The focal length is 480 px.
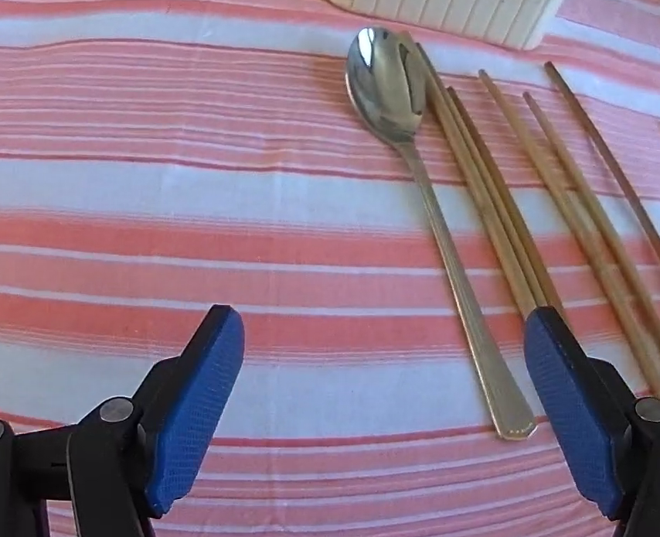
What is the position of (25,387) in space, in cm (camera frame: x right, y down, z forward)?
(-10.2, 4.3, 13.3)

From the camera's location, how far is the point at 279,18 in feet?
0.81

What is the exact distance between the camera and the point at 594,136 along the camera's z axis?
9.49 inches

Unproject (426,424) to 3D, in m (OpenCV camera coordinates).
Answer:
(0.031, 0.053, 0.153)

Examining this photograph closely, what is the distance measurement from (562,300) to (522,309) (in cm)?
2.2

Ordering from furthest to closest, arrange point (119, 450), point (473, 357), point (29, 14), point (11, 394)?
point (29, 14) → point (473, 357) → point (11, 394) → point (119, 450)

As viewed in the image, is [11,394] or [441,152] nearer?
[11,394]

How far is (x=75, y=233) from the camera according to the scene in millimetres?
164

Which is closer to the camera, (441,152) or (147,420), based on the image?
(147,420)

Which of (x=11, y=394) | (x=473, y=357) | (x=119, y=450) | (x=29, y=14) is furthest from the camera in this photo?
(x=29, y=14)

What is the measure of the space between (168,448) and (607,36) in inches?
16.68

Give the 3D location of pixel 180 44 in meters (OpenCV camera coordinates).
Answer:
(-0.081, -0.113, 0.222)

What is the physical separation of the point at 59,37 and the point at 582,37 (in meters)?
0.37

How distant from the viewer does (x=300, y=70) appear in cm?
22.8

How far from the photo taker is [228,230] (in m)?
0.18

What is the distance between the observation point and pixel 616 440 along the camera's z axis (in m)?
0.07

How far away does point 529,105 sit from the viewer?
0.24 meters

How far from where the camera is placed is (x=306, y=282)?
0.566ft

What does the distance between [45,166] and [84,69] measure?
64 millimetres

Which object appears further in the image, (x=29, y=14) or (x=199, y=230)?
(x=29, y=14)

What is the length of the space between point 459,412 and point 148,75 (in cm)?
20.3

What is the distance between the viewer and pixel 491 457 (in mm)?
150

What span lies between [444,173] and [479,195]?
19 millimetres
